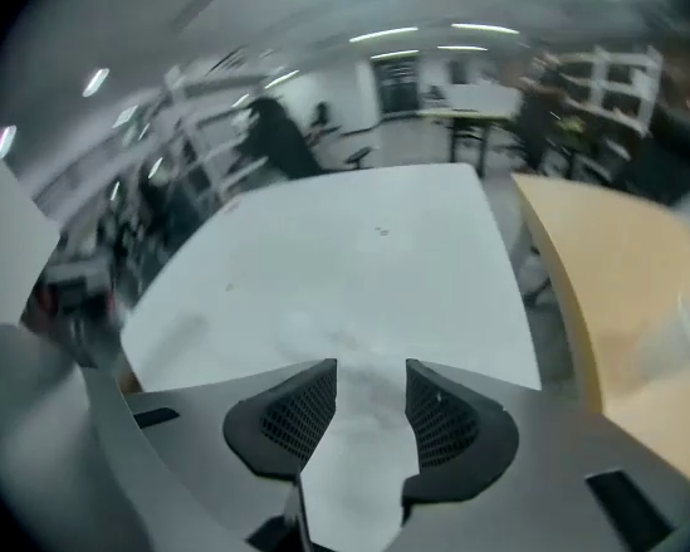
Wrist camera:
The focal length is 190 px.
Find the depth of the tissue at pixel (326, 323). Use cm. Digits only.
18.9
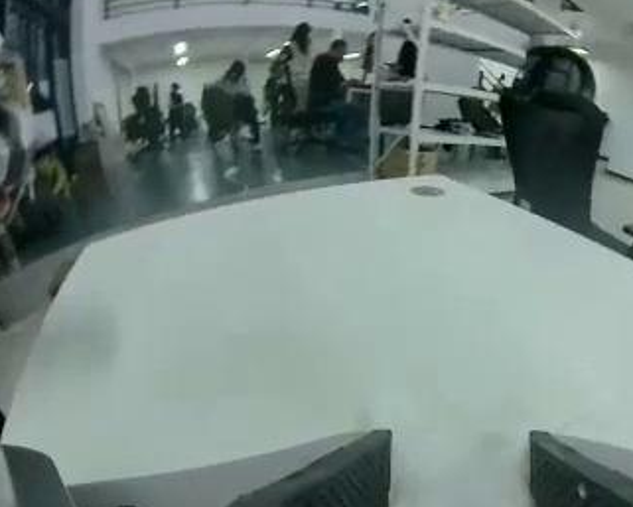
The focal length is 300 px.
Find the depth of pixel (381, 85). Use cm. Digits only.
225.3
